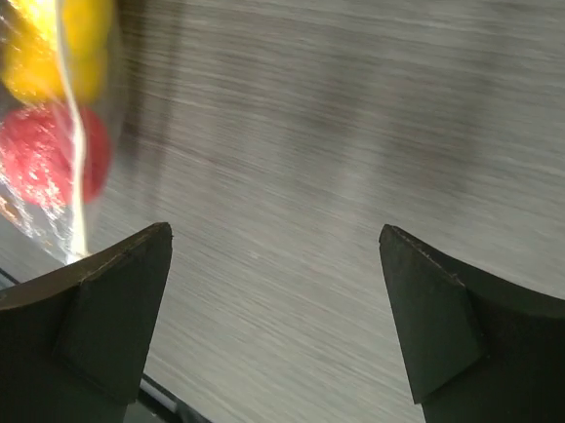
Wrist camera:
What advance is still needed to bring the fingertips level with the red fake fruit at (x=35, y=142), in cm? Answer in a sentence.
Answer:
The along-axis distance from the fingertips to the red fake fruit at (x=35, y=142) works out to 8.5 cm.
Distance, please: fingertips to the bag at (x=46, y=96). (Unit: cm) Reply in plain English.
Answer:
Straight-line range from the fingertips to the bag at (x=46, y=96): 17.3 cm.
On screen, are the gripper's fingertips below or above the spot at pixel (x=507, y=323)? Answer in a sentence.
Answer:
The gripper's fingertips appear above the spot at pixel (x=507, y=323) in the photo.
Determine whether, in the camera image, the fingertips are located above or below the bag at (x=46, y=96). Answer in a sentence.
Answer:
The fingertips appear below the bag at (x=46, y=96) in the camera image.
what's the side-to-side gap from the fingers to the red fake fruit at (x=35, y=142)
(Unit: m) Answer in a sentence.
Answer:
Compared with the fingertips, the red fake fruit at (x=35, y=142) sits off to the side by 0.146 m to the left.
